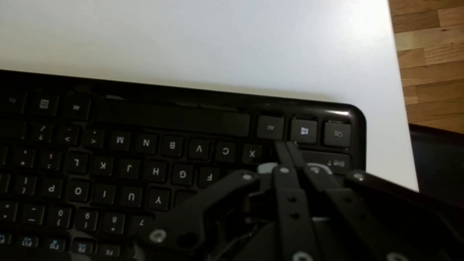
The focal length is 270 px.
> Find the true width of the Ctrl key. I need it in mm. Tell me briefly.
Maybe 19 mm.
